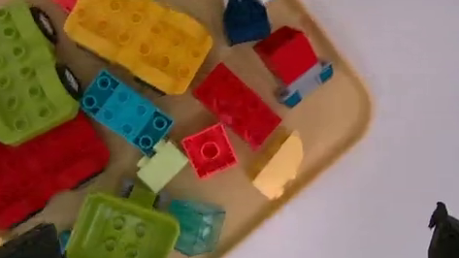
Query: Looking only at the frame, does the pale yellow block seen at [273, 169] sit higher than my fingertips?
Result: yes
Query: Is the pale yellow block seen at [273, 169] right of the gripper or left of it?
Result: right
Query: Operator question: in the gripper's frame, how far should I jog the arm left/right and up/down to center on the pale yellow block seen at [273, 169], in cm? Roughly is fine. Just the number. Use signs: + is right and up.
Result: (2, -9)
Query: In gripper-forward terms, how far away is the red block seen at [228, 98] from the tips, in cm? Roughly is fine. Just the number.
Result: 18
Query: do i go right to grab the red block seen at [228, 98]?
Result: no
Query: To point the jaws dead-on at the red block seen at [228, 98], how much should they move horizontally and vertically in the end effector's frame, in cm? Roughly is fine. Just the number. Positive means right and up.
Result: (-1, -5)
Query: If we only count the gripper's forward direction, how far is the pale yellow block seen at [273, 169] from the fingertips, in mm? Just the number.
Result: 153
